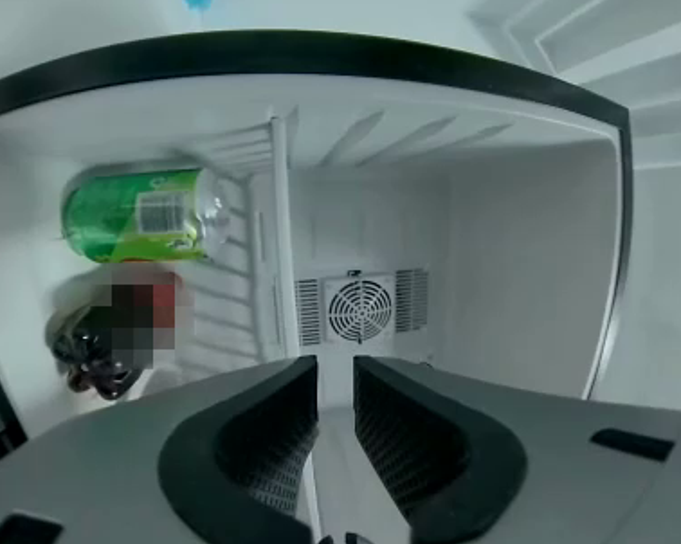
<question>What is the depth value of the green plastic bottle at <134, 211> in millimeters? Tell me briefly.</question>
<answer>Around 141 millimetres.</answer>
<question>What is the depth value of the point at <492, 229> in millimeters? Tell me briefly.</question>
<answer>Around 272 millimetres.</answer>
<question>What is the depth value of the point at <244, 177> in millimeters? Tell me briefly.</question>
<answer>Around 275 millimetres.</answer>
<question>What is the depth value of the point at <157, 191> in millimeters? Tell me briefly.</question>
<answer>Around 143 millimetres.</answer>
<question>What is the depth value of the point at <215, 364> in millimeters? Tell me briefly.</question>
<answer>Around 322 millimetres.</answer>
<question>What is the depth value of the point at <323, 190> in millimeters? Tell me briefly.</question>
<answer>Around 297 millimetres.</answer>
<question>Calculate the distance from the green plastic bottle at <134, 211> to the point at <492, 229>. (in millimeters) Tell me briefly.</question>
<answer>The distance is about 323 millimetres.</answer>
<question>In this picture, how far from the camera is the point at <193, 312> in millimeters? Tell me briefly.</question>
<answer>I'd say 300 millimetres.</answer>
